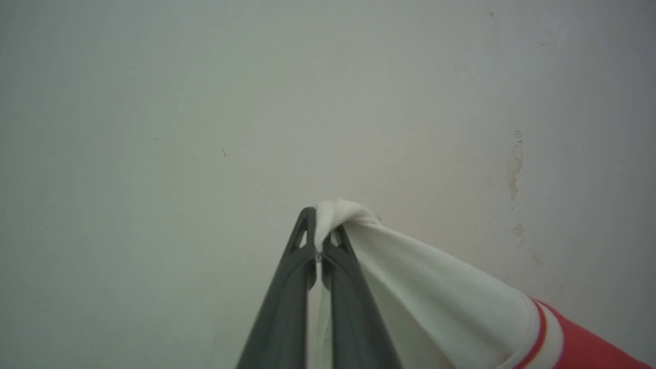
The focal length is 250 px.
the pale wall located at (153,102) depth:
25.4 cm.
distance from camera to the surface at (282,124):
26.1 cm.
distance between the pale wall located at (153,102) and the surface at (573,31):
46.7 cm.
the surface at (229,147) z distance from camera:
26.1 cm.
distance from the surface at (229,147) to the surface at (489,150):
27.8 cm.
